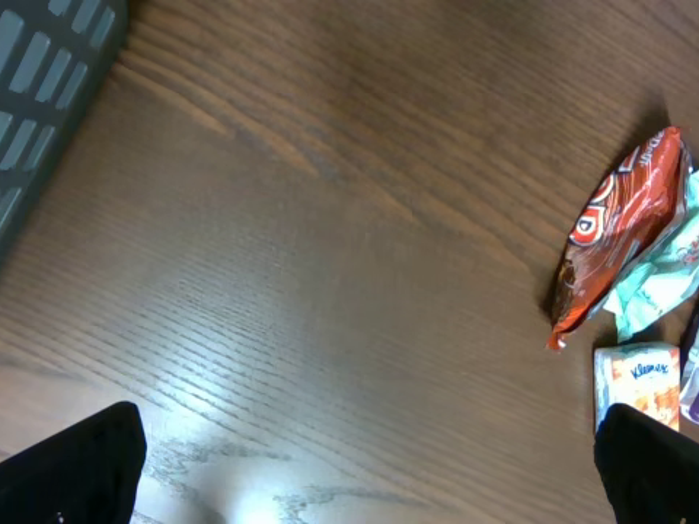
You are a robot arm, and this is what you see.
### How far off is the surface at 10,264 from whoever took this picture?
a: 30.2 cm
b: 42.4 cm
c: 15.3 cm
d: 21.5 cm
a

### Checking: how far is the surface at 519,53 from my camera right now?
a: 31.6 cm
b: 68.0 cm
a

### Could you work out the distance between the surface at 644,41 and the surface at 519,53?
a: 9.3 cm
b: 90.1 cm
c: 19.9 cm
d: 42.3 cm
a

